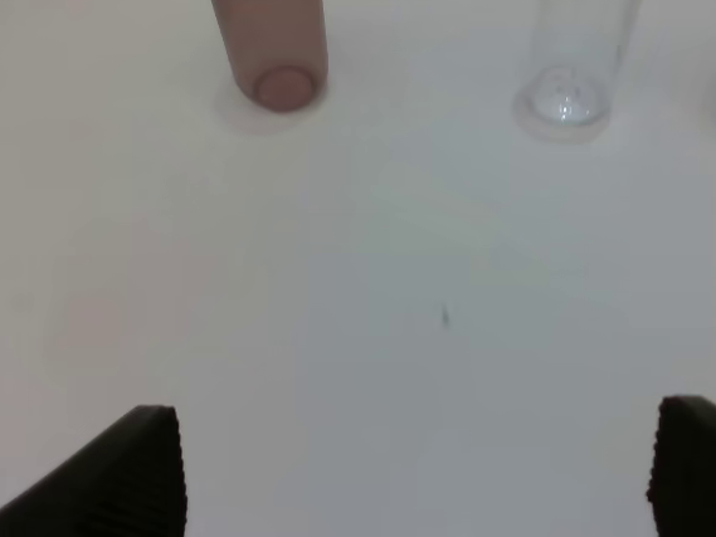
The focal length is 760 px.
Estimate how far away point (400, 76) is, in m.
0.526
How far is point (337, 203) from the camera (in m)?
0.455
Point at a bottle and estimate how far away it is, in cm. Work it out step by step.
Pixel: (578, 35)
Edge pixels: (536, 22), (631, 35)
Span in the image = √((631 − 536)² + (35 − 22)²) = 96 px
True span ≈ 5.8 cm
Distance = focal length × true span ÷ span in the image = 760 × 5.8 ÷ 96 = 45.9 cm
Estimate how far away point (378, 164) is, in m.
0.474
